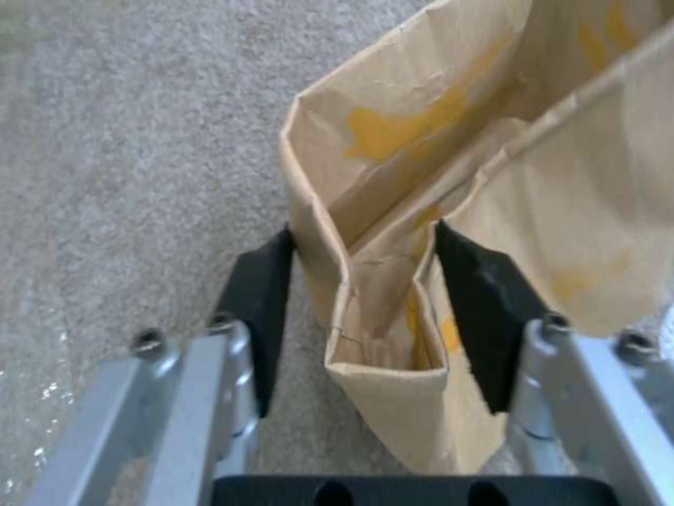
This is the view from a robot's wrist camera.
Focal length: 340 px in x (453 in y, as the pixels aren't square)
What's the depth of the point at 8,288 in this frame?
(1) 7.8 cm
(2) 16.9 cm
2
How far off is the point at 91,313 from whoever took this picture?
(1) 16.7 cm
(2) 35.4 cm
1
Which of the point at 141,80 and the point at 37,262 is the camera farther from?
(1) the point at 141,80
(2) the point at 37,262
1
